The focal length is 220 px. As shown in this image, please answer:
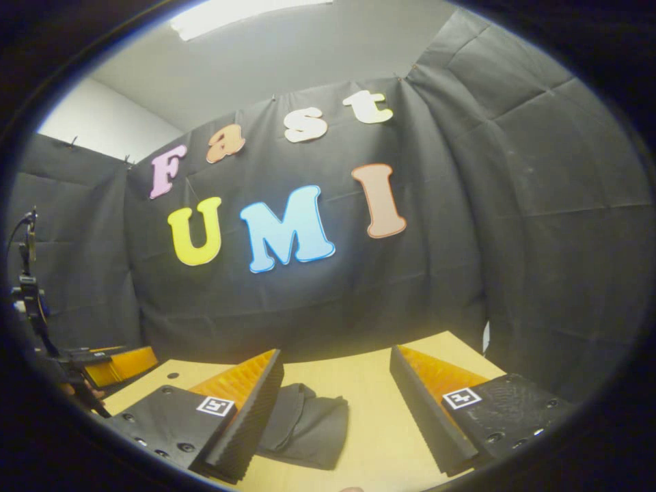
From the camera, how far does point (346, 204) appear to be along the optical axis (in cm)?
77.0

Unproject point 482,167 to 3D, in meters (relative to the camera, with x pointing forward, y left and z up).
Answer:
(0.620, -0.576, 0.343)

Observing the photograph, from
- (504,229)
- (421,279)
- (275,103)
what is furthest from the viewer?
(275,103)

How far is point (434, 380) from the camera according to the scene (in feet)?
0.271

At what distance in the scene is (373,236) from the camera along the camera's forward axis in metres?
0.756

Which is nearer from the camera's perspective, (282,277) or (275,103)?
(282,277)

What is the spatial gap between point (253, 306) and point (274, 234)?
0.320 meters

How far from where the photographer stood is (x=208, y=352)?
782mm

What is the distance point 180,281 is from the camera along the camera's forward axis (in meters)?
0.817

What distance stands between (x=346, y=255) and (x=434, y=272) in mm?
346

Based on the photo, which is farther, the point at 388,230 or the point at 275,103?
the point at 275,103

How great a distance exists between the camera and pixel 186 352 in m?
0.799

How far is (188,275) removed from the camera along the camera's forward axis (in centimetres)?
81.5

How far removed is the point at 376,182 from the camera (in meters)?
0.786

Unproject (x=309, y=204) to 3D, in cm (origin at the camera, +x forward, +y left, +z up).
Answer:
(78.1, 6.6, 17.1)

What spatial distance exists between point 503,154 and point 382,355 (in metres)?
0.871

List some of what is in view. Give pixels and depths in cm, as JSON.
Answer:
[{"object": "table", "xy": [365, 379], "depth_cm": 45.6}]

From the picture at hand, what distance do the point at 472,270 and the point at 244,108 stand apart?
149.7cm
